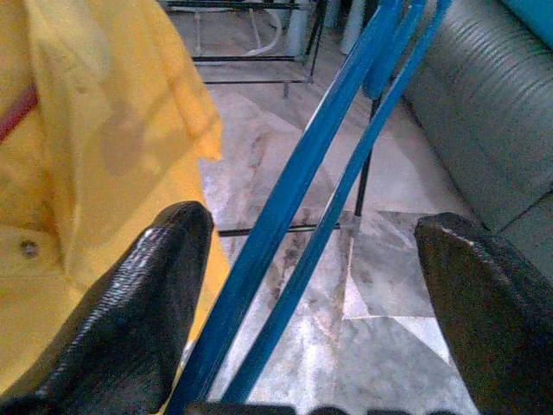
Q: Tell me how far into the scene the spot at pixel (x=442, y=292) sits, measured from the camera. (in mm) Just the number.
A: 87
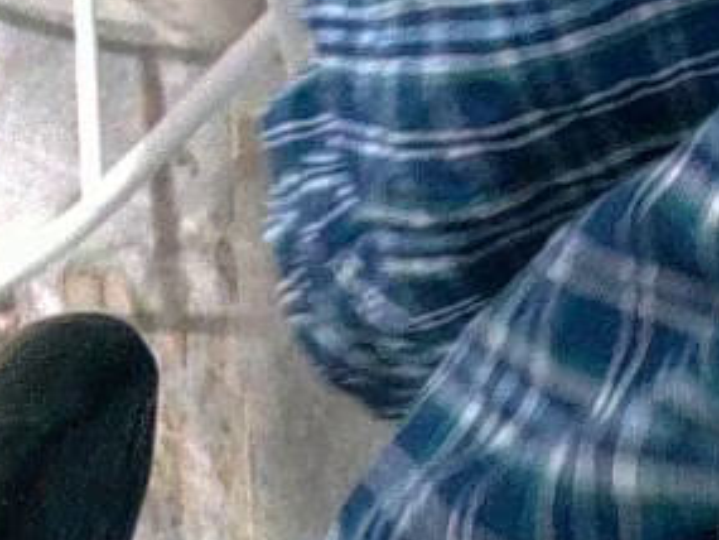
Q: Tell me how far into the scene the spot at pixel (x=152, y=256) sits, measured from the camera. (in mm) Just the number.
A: 948
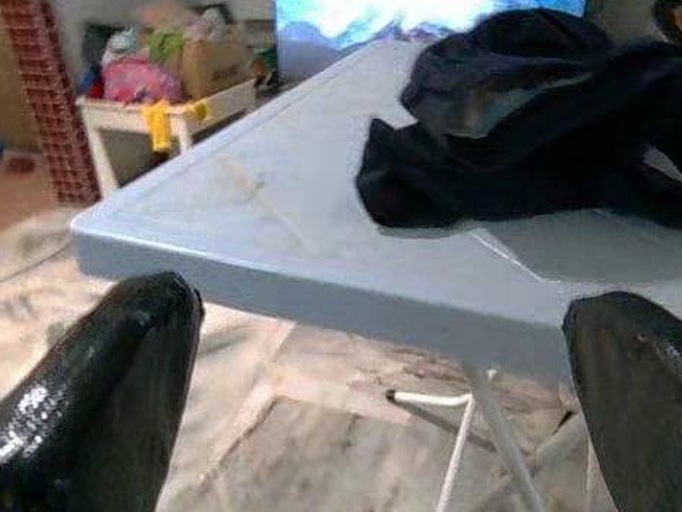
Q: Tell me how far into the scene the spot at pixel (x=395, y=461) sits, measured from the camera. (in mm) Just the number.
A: 1103
